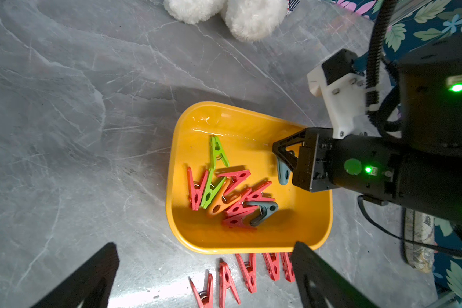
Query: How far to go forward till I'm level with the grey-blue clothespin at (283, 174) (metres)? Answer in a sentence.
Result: The approach-axis offset between the TCP and the grey-blue clothespin at (283, 174) is 0.185 m.
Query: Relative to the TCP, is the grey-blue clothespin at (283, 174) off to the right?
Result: Yes
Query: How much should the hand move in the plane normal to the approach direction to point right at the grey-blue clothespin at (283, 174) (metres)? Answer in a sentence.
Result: To line the gripper up with the grey-blue clothespin at (283, 174) in its own frame, it should move 0.124 m right and 0.081 m down.
